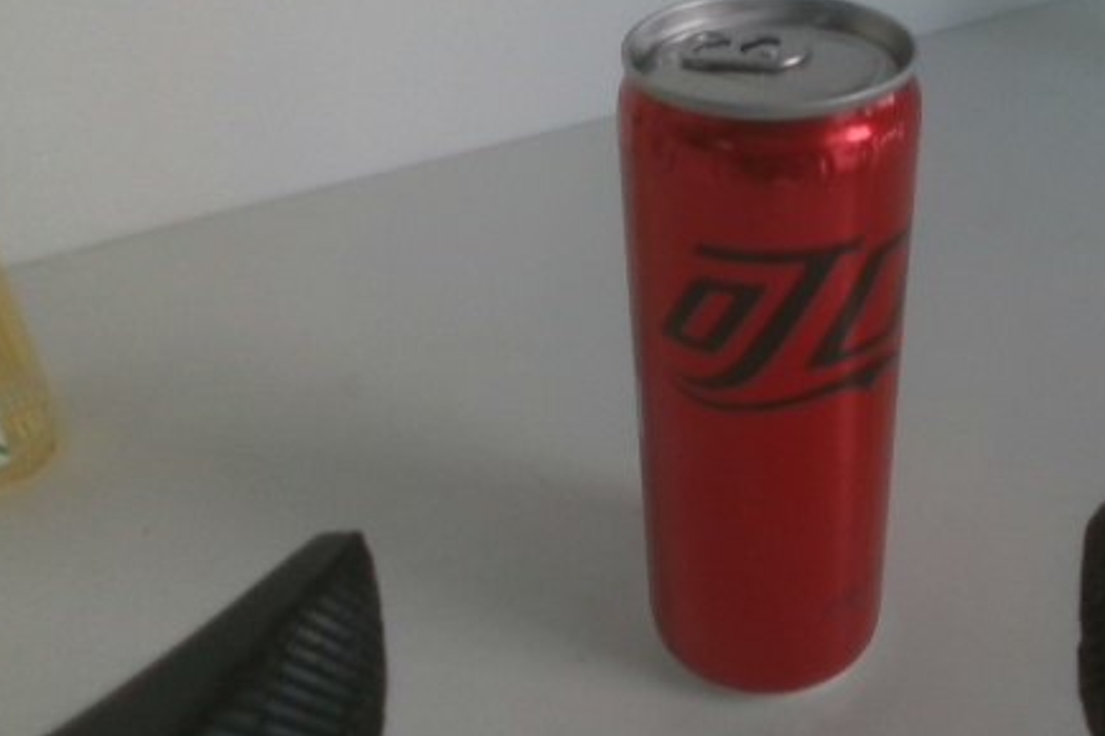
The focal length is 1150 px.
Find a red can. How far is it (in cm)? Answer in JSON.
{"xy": [767, 100], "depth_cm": 18.2}
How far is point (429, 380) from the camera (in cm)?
37.9
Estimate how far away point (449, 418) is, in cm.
36.1
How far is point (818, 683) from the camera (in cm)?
27.0
